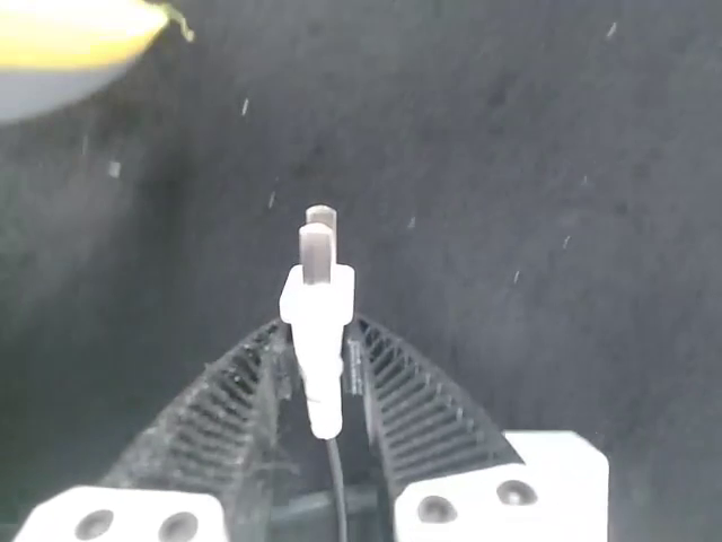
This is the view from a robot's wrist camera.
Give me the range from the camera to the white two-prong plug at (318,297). 12 cm
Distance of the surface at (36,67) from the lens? 7 cm
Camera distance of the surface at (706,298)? 16 cm
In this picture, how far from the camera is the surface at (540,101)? 16 cm
